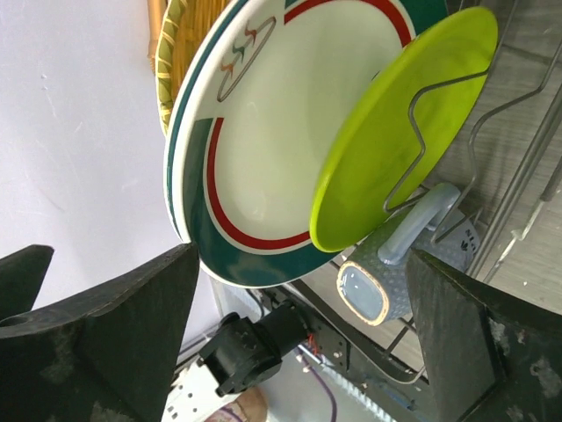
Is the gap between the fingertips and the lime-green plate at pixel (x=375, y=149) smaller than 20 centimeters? Yes.
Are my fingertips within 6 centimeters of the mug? No.
